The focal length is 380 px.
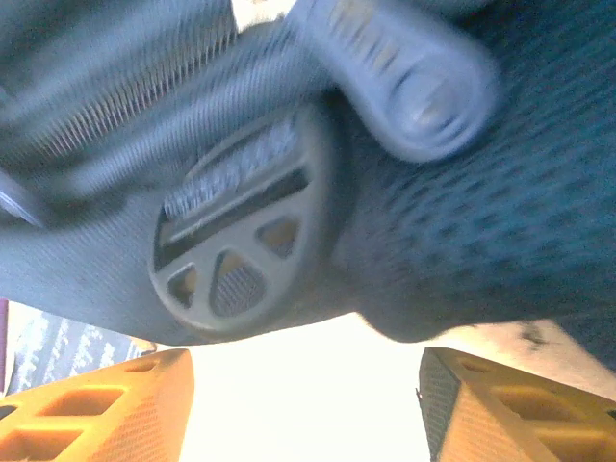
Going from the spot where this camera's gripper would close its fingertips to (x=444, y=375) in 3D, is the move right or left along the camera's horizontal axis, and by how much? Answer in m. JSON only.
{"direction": "right", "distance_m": 0.029}

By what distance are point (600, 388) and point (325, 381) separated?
0.274ft

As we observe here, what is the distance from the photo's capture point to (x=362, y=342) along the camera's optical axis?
135 mm

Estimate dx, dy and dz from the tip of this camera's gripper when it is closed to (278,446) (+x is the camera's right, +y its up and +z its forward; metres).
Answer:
(-0.012, -0.054, 0.058)

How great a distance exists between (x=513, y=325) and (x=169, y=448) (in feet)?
0.308

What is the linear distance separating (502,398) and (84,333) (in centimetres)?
25.3

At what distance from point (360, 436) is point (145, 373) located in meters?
0.086

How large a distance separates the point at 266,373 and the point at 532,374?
11.1 centimetres

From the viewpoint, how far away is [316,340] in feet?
0.484

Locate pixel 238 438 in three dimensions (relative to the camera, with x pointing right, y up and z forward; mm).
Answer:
(-30, -92, 166)

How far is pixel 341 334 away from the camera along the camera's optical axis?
0.141m

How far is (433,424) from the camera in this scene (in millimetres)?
86

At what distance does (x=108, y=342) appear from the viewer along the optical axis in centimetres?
22.6

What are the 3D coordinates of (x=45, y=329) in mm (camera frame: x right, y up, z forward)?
(-191, -74, 276)

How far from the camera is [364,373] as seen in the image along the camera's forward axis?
13.3 centimetres

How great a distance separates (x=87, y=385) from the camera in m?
0.072

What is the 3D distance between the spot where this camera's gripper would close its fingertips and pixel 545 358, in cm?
6.4

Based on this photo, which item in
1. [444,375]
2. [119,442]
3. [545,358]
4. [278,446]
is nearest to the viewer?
[119,442]

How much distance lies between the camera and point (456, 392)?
0.241 ft

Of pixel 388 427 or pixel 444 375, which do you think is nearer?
pixel 444 375

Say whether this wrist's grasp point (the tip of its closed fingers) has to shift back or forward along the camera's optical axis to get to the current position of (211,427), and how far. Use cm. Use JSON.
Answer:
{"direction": "forward", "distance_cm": 8.4}

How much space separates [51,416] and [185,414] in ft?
0.109

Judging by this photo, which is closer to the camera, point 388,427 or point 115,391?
point 115,391

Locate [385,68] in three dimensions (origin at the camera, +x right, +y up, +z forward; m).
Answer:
(0.015, 0.030, 0.072)

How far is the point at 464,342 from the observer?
114 mm

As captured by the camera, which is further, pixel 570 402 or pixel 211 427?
pixel 211 427

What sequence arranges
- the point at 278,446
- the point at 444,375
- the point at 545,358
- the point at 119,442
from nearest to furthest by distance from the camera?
the point at 119,442
the point at 444,375
the point at 545,358
the point at 278,446
